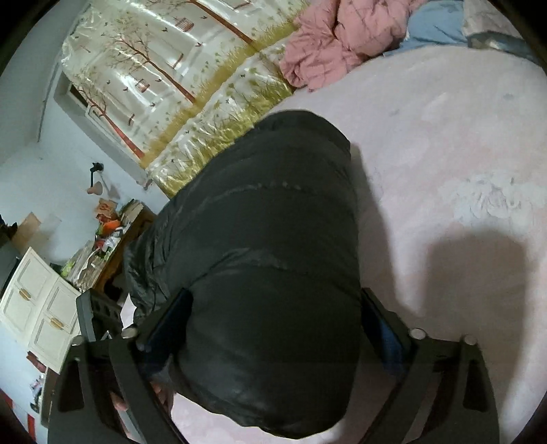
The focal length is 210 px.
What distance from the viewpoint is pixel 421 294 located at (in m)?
0.096

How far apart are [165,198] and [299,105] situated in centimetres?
140.3

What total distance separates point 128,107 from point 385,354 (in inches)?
64.39

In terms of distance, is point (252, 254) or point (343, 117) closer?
point (252, 254)

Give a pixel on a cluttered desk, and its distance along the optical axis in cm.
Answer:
[109,239], 135.0 cm

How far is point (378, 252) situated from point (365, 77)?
1.810 feet

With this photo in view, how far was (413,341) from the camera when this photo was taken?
6.2 cm

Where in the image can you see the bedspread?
(444,137)

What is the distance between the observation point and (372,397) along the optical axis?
8.0 centimetres

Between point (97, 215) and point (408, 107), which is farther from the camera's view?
point (97, 215)

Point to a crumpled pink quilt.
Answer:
(342, 34)

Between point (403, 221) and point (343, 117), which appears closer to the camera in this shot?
point (403, 221)

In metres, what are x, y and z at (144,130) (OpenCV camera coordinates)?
(-0.864, -0.678, 1.104)

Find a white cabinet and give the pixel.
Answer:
(41, 301)

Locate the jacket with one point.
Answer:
(274, 205)

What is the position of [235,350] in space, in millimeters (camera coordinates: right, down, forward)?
(-14, 44, 68)

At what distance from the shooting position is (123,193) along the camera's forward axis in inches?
62.21

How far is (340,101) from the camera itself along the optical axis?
0.415 m

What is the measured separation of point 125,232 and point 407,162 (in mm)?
1862

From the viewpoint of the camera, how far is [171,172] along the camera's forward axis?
1300mm

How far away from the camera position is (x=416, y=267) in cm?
10.8

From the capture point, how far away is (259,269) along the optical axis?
0.301 ft
